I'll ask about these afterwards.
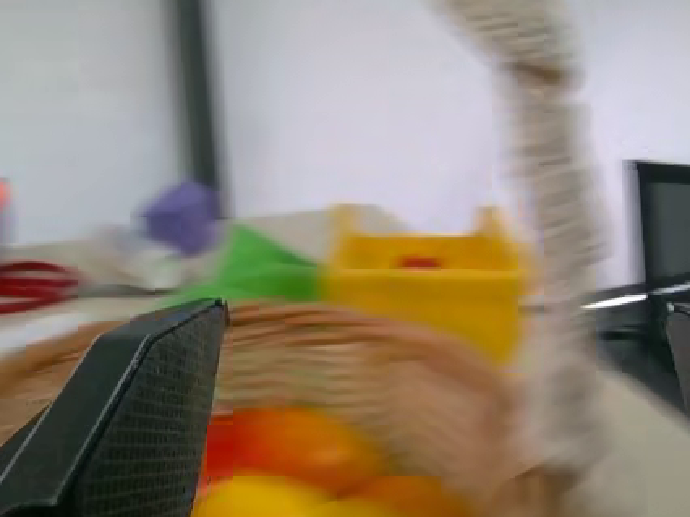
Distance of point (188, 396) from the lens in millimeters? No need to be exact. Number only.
86
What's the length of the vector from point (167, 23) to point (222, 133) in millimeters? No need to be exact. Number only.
146
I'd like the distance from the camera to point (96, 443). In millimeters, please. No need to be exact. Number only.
62
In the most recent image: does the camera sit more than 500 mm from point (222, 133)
yes
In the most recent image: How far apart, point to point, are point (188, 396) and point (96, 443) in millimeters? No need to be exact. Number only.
25
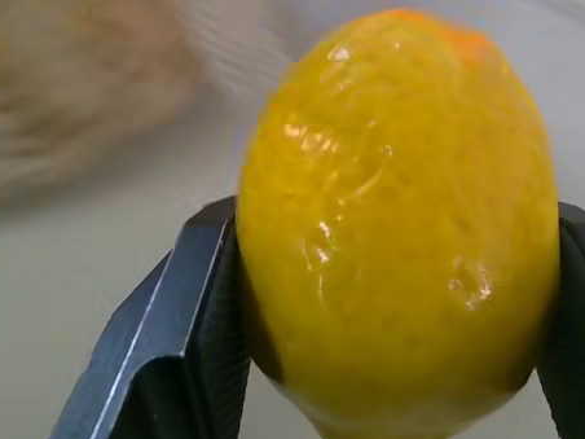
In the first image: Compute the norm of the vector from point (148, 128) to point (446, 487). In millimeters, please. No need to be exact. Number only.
719
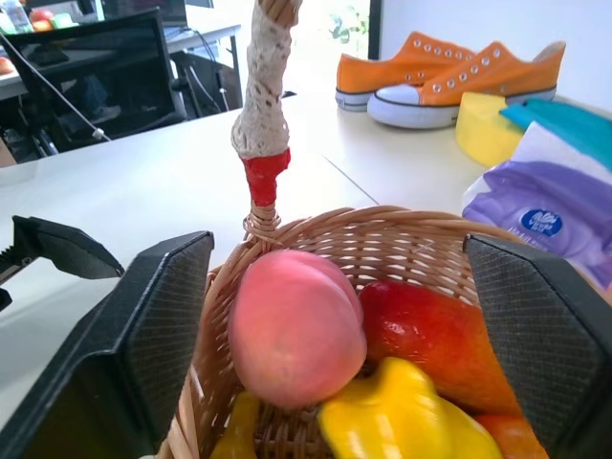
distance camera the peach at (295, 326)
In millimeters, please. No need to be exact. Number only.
165
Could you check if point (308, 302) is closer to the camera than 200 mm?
yes
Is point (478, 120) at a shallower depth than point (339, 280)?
no
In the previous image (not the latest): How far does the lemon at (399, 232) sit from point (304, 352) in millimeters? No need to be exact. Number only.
20
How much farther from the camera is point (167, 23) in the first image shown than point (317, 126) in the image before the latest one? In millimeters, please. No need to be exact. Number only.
753
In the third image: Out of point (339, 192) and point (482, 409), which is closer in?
point (482, 409)
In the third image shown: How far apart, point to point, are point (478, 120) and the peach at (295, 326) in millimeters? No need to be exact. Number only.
392
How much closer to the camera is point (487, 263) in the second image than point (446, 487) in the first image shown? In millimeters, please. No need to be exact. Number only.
159
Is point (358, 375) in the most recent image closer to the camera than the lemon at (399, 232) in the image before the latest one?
no
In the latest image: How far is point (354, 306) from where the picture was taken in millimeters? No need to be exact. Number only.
187
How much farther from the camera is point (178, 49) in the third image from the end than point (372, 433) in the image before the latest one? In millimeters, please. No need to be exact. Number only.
755
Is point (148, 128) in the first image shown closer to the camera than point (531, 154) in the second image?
no
